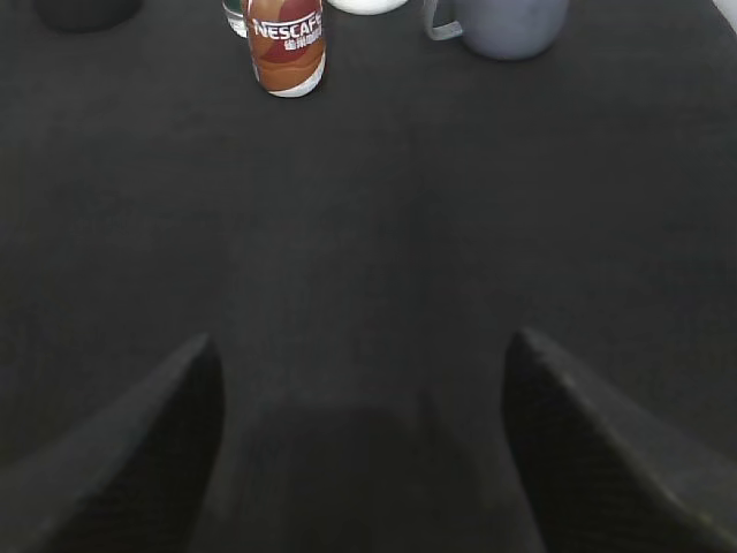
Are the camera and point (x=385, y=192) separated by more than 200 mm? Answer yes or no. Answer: yes
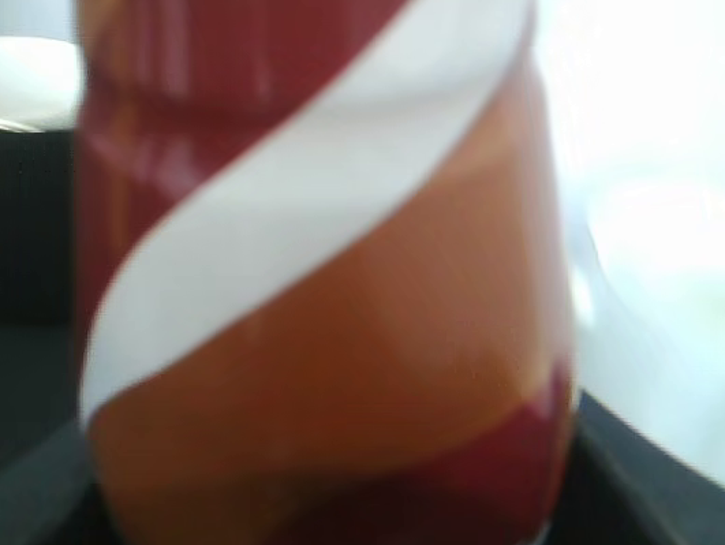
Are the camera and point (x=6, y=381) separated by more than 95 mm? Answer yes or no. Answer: yes
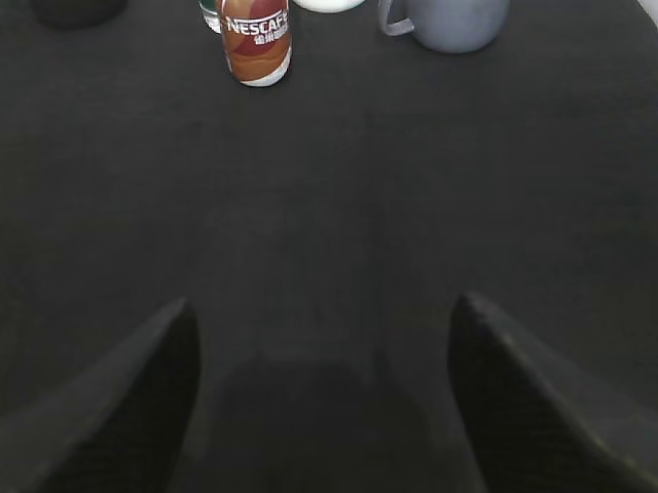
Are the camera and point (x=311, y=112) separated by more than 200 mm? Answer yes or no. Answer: yes
